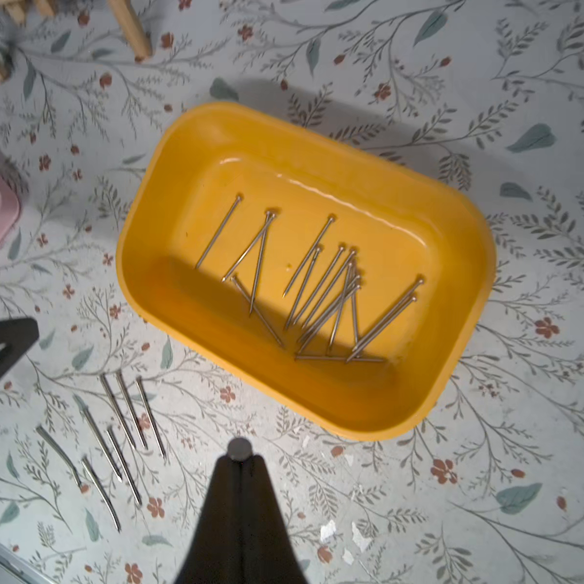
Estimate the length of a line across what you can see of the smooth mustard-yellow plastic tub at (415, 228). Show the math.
Physical span ≈ 24.6 cm
Opposite edges: (140, 188), (465, 345)
Span in pixels = √((465 - 140)² + (345 - 188)²) = 361 px
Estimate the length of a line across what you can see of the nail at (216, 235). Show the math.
Physical span ≈ 7.5 cm
Opposite edges: (197, 269), (240, 194)
Span in pixels = √((240 - 197)² + (269 - 194)²) = 86 px
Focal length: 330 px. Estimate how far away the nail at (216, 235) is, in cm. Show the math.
Distance from the camera = focal length · physical span / span in pixels = 330 · 7.5 / 86 = 28.8 cm
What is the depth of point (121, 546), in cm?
31.6
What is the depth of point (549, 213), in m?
0.249
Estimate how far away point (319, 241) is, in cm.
28.4
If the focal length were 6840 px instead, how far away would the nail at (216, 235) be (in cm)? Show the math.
Distance from the camera = focal length · physical span / span in pixels = 6840 · 7.5 / 86 = 596.5 cm
